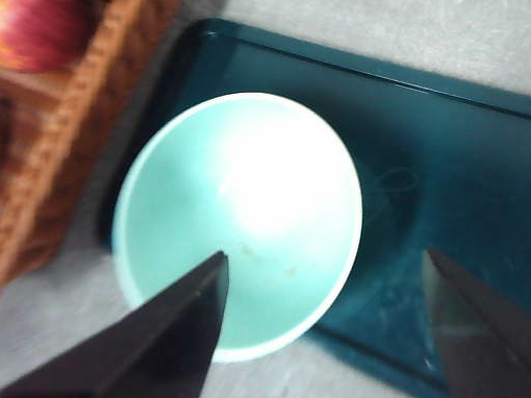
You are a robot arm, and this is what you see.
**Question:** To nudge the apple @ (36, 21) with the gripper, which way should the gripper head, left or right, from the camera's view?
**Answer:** Left

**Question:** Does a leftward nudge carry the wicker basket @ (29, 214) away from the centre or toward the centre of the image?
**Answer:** Away from the centre

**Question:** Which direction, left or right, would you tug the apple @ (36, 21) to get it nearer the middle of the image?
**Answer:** Right

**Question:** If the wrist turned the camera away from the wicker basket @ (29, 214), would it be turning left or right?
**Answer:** Right

